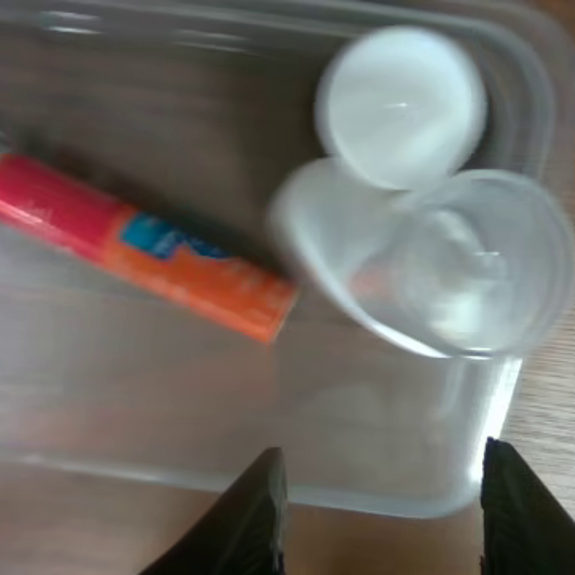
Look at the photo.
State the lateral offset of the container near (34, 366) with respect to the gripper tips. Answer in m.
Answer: Left by 0.166 m
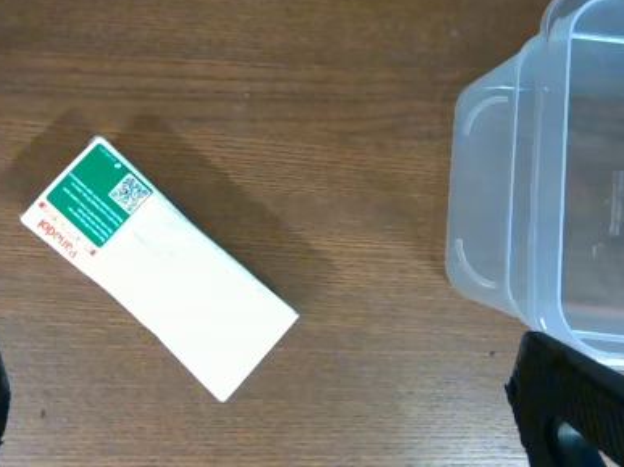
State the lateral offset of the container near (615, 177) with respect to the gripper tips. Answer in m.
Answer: Right by 0.189 m
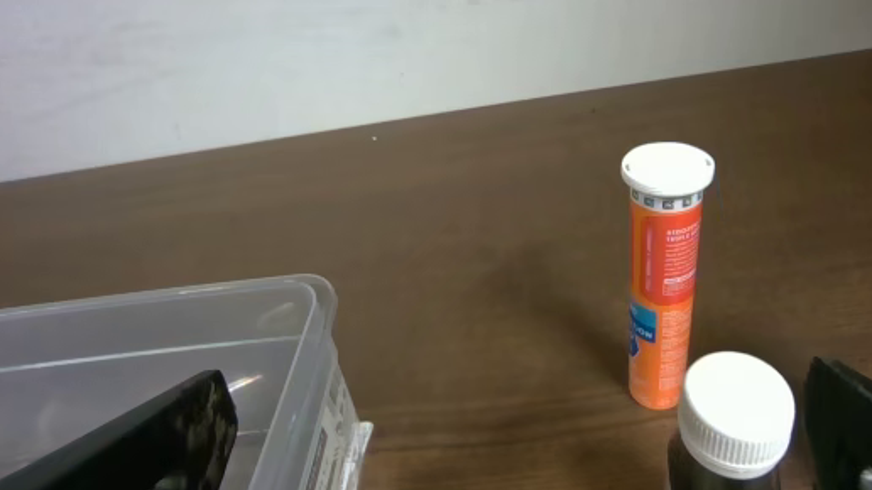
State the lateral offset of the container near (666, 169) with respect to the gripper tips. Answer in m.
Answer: Right by 0.064 m
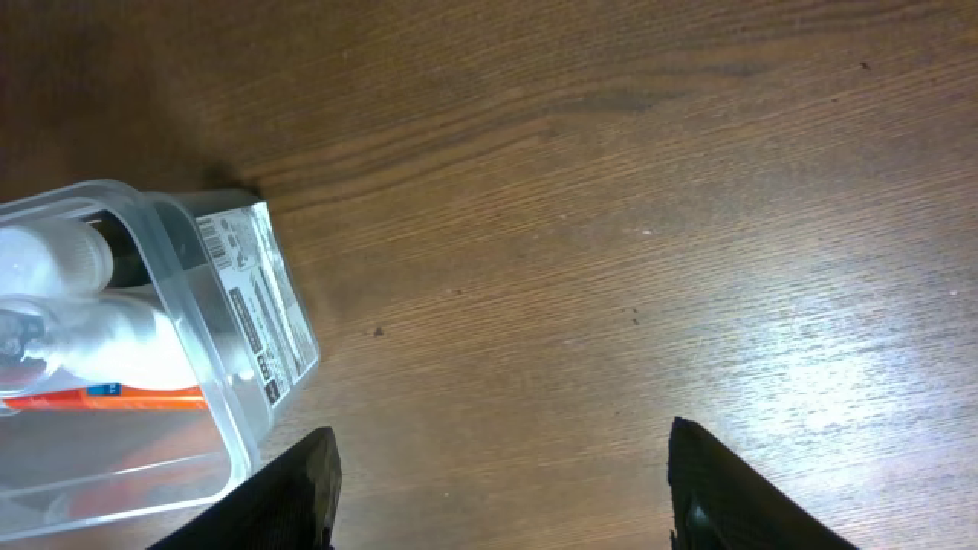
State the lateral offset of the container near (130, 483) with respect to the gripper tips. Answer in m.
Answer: Left by 0.181 m
